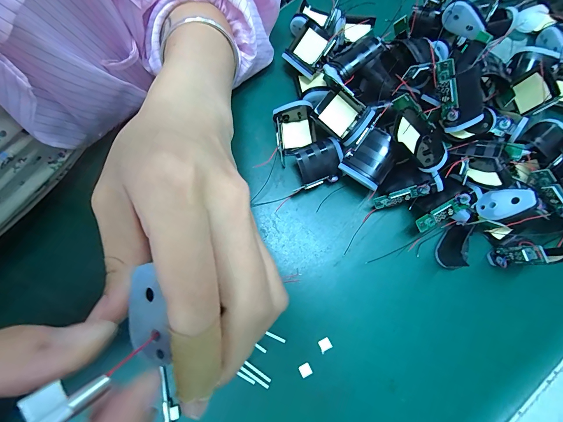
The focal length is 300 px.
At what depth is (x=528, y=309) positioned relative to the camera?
238 mm

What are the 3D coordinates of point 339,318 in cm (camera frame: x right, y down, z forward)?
(4.7, 8.7, 24.0)

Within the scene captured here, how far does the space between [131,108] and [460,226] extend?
302 mm

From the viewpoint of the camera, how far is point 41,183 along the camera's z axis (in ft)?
0.75

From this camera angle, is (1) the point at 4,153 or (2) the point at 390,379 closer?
(1) the point at 4,153

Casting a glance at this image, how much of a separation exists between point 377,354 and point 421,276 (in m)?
0.07

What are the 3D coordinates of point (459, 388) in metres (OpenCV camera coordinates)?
(0.135, 0.134, 0.225)

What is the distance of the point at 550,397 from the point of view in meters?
0.22

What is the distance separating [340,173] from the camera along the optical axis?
257 mm

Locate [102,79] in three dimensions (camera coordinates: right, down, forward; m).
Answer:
(-0.130, -0.096, 0.216)

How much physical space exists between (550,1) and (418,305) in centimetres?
32.4

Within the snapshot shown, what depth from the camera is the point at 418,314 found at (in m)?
0.24

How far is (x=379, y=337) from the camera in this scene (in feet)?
0.77

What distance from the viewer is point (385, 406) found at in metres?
0.23

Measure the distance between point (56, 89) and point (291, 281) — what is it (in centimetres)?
21.3

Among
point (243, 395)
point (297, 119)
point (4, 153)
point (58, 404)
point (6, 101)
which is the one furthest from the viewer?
point (297, 119)

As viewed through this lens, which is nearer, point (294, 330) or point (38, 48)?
point (38, 48)

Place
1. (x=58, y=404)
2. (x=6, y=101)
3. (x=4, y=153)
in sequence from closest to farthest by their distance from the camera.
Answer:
(x=58, y=404), (x=6, y=101), (x=4, y=153)

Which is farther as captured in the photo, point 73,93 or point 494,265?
point 494,265

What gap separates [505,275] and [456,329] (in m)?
0.06

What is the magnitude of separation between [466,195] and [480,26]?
5.56 inches

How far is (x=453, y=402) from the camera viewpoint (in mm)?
223

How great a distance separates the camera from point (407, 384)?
227mm
